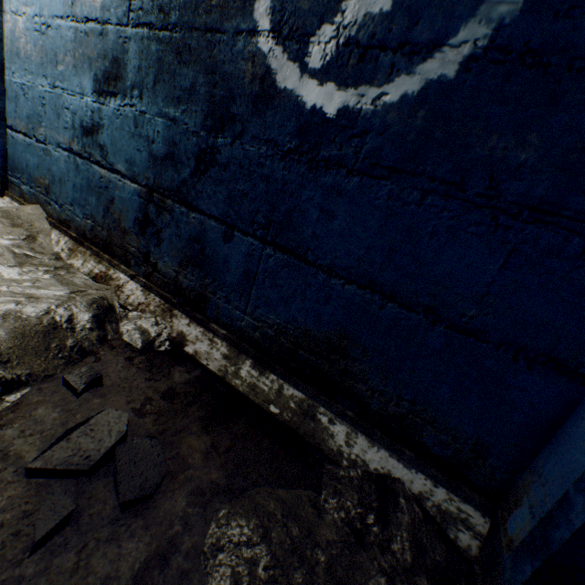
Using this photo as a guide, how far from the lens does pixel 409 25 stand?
78 cm

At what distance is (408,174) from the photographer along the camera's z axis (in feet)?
2.76

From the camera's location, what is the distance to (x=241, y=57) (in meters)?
1.04

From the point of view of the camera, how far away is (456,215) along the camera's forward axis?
797 mm

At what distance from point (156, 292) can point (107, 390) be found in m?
0.56

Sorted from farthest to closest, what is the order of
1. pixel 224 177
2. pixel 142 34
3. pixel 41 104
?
pixel 41 104, pixel 142 34, pixel 224 177

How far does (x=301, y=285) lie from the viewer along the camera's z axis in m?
1.07

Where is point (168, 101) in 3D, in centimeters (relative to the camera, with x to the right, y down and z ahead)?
(-53, -82, 125)

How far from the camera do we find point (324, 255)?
1.01 meters

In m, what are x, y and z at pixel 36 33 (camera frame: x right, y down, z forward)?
(-1.46, -1.48, 1.67)

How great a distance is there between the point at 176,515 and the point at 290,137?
116 cm

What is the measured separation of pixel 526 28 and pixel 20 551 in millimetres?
1587

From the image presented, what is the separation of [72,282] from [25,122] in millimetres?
1267

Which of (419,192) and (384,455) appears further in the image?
(384,455)

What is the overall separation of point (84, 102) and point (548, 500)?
2.41 meters

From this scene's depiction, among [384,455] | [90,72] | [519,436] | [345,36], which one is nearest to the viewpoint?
[519,436]

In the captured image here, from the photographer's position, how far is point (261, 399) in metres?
1.15

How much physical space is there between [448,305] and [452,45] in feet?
2.21

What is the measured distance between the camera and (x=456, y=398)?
870mm

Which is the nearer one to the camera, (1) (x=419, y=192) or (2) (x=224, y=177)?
(1) (x=419, y=192)

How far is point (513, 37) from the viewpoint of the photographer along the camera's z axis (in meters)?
0.69

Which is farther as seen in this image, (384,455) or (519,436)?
(384,455)

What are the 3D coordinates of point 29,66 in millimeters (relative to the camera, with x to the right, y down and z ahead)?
(-1580, -1360, 1759)
